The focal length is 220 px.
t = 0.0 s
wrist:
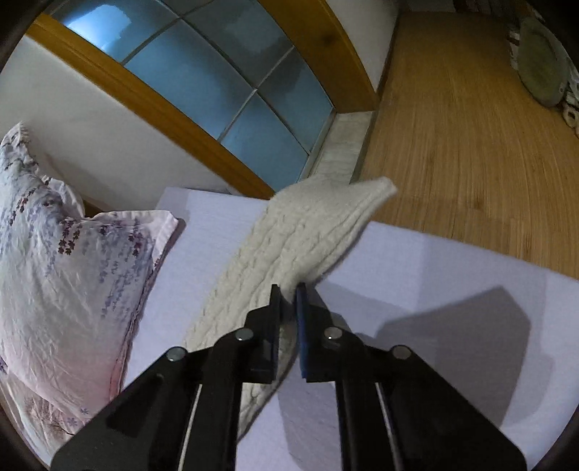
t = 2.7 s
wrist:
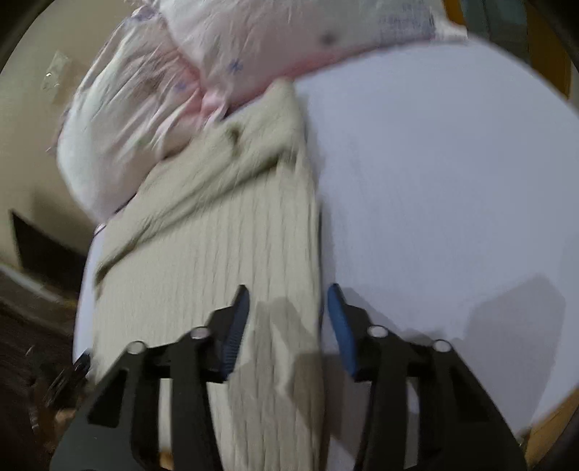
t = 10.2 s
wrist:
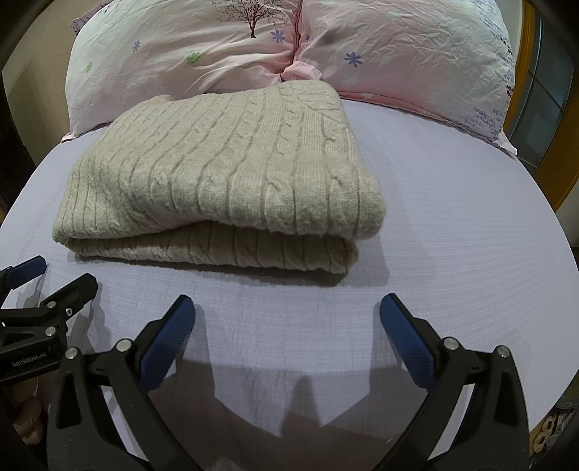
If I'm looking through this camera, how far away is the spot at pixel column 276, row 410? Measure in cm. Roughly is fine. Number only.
10

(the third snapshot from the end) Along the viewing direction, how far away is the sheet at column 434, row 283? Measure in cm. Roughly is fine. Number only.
10

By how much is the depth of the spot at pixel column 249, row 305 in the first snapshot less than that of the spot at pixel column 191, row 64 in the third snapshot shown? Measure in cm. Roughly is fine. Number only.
12

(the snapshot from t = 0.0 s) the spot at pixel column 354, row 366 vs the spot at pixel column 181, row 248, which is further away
spot at pixel column 181, row 248

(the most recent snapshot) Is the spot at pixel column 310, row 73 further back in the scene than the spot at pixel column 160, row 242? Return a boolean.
true

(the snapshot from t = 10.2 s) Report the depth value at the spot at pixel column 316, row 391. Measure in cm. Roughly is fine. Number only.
10

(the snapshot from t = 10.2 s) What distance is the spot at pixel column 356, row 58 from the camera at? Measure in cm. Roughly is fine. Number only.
25

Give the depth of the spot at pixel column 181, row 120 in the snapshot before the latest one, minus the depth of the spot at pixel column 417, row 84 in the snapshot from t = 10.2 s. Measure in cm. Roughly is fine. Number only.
9

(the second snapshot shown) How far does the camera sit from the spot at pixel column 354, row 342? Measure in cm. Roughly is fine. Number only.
7

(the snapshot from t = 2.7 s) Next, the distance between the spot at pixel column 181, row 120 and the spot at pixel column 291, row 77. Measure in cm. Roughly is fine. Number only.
22

